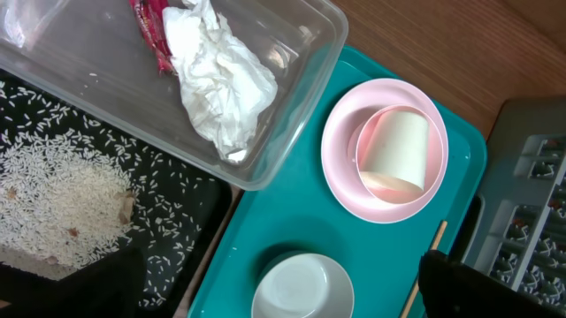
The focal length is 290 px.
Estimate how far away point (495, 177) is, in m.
0.406
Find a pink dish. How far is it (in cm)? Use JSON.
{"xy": [380, 93], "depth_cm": 37.7}
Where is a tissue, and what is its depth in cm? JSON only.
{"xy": [228, 85], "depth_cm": 29.7}
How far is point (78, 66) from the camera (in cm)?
29.6
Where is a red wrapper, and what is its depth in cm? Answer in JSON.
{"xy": [154, 21], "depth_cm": 27.6}
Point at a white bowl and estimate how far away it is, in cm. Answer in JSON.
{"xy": [305, 290], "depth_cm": 36.8}
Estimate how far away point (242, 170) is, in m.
0.337
